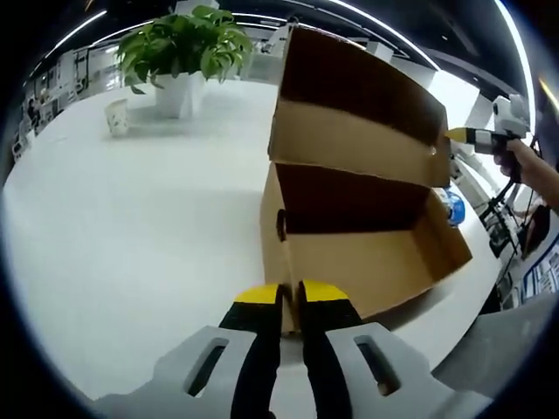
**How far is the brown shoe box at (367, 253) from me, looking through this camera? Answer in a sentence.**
From where the picture was taken, the brown shoe box at (367, 253) is about 23.8 cm away.

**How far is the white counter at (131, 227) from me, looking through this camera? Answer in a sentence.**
From where the picture was taken, the white counter at (131, 227) is about 17.7 cm away.

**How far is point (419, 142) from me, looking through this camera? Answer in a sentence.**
From where the picture was taken, point (419, 142) is about 24.5 cm away.

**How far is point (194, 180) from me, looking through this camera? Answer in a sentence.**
From where the picture was taken, point (194, 180) is about 26.1 cm away.

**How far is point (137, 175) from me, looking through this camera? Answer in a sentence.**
From where the picture was taken, point (137, 175) is about 23.4 cm away.

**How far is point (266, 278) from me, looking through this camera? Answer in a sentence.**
From where the picture was taken, point (266, 278) is about 17.2 cm away.

